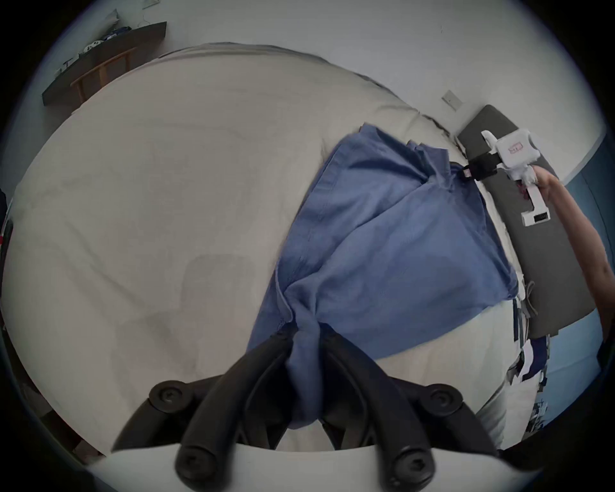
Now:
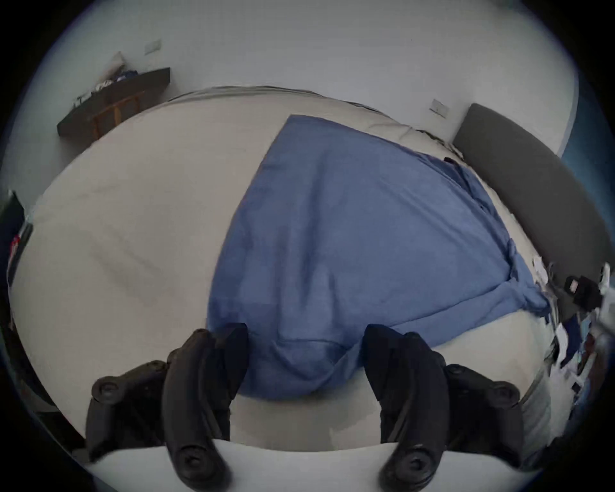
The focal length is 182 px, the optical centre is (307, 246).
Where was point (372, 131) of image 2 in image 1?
[378, 115]
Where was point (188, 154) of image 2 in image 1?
[169, 139]
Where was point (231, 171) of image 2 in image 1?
[214, 168]
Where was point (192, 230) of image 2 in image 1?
[172, 250]
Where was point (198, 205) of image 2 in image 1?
[177, 216]
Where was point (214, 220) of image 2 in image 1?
[195, 238]
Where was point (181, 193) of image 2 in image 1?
[158, 198]
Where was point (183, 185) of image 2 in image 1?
[161, 186]
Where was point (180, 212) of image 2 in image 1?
[158, 225]
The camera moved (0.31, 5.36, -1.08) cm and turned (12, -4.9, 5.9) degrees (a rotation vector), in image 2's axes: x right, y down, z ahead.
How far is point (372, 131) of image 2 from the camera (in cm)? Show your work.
In image 1: (378, 115)
Lens distortion: too large to triangulate
Depth ≈ 45.9 cm
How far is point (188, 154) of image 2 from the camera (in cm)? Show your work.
In image 1: (169, 139)
Lens distortion: too large to triangulate
Depth ≈ 20.6 cm
